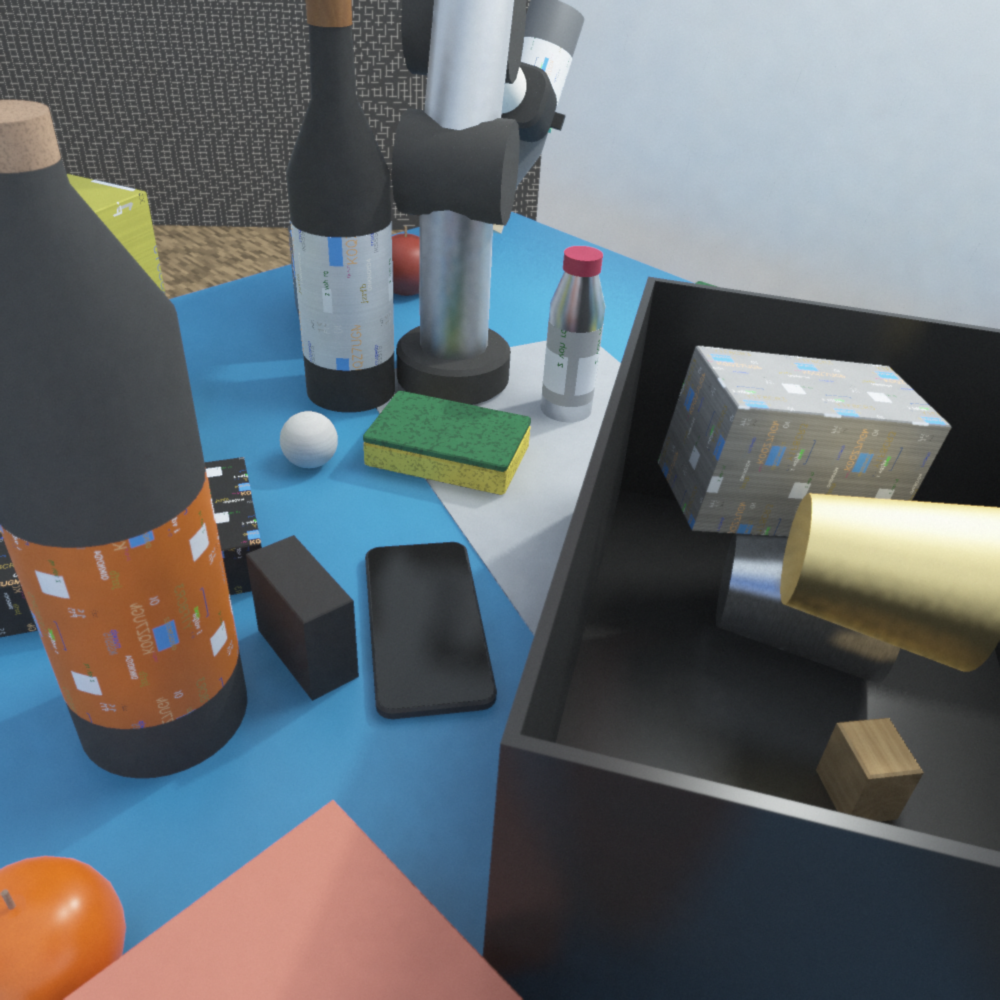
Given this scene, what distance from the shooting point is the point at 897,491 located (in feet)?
1.599

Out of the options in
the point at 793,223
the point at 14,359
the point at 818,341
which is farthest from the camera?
the point at 793,223

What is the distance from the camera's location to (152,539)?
1.213 ft

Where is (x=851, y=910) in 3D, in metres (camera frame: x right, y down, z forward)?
(0.110, 0.128, 0.275)

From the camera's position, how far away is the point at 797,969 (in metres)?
0.301

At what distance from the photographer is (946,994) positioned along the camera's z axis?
28.8 centimetres

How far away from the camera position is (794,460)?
0.465 m

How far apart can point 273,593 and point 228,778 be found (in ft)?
0.321

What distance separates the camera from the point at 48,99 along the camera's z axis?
9.358 feet

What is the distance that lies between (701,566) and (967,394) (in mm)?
198

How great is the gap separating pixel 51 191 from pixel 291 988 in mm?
299

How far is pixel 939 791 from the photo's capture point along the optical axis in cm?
46.3

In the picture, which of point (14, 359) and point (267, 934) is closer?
point (14, 359)

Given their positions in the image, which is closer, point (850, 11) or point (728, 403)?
point (728, 403)

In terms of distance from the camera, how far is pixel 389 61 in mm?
2870

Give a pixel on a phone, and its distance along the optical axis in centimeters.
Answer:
(426, 632), 53.1 centimeters

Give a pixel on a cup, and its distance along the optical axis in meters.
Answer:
(899, 573), 0.406 meters

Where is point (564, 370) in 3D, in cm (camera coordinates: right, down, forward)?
(5.2, -10.5, 71.2)

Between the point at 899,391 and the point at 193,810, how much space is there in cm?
43.6
